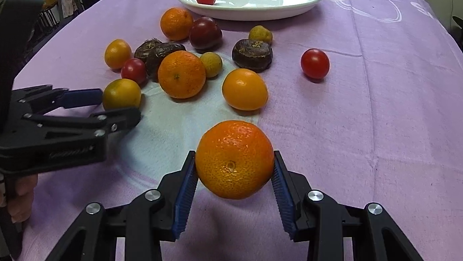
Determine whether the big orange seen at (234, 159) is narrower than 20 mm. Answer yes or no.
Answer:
no
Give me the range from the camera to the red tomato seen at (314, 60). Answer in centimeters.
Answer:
18.5 cm
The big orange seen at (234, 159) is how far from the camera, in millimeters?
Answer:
96 mm
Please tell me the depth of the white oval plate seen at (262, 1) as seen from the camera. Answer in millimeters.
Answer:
317 mm
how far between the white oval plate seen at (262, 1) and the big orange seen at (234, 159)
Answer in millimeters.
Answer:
301 mm
